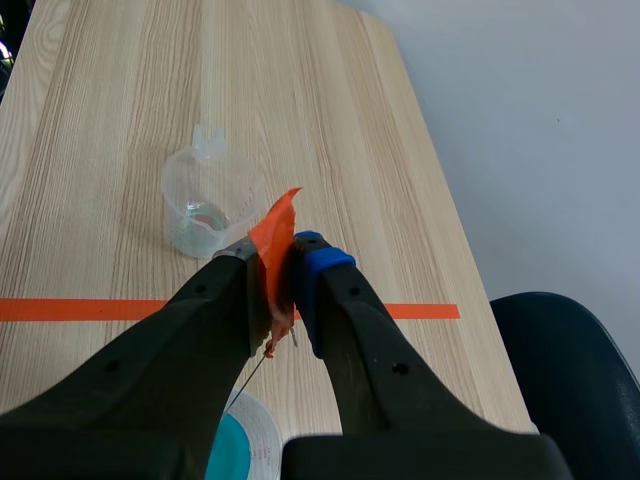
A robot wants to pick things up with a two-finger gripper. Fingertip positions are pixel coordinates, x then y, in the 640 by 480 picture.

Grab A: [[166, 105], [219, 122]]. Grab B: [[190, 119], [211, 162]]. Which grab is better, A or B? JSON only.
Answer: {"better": "B", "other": "misses"}

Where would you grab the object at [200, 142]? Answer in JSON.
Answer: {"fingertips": [[181, 136], [235, 151]]}

